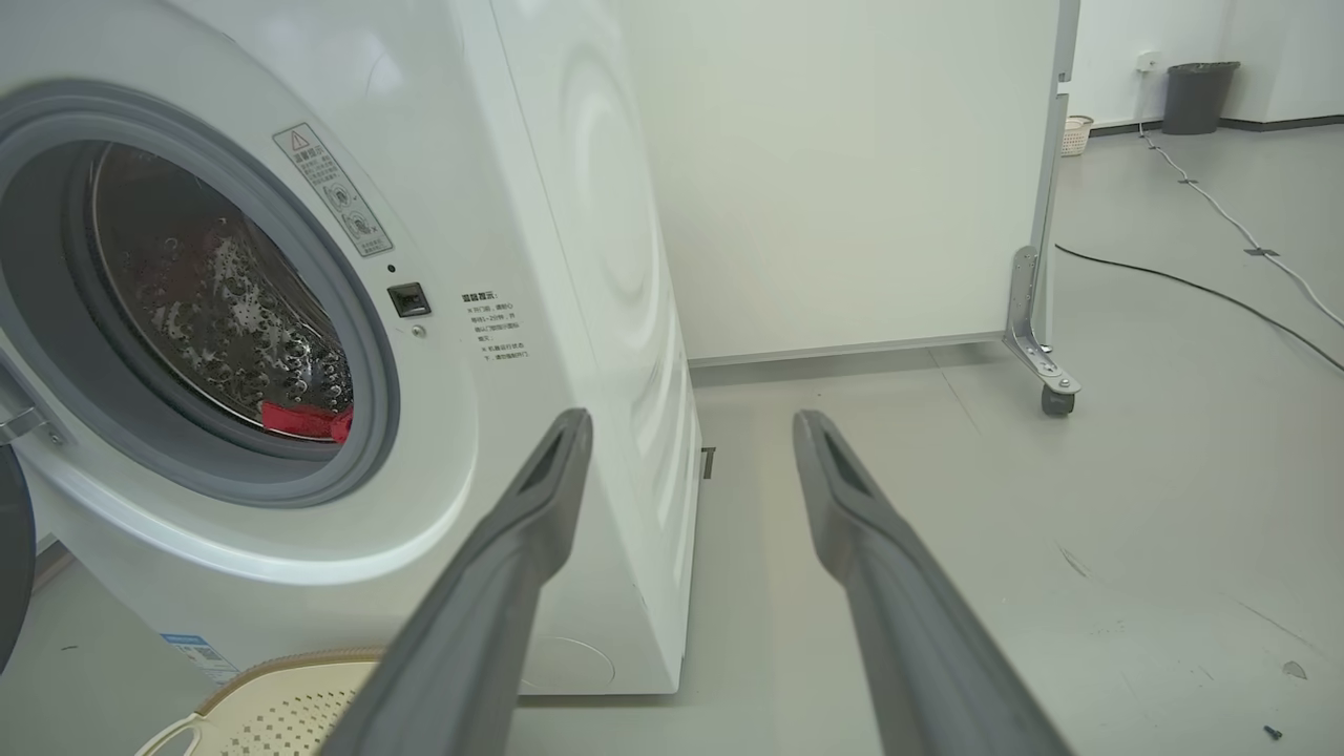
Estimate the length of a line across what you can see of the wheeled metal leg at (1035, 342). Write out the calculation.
Real span ≈ 24.0 cm
Endpoints: (1013, 269), (1057, 414)
Apparent span = sqrt((1057 - 1013)^2 + (414 - 269)^2) = 152 px
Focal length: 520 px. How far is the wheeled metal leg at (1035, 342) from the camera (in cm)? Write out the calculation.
Distance = focal length * real span / apparent span = 520 * 24.0 / 152 = 82.1 cm
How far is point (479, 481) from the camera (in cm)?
35.4
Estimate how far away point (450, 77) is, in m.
0.23
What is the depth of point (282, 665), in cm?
45.8
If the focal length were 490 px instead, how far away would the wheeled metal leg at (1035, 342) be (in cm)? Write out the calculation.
Distance = focal length * real span / apparent span = 490 * 24.0 / 152 = 77.4 cm
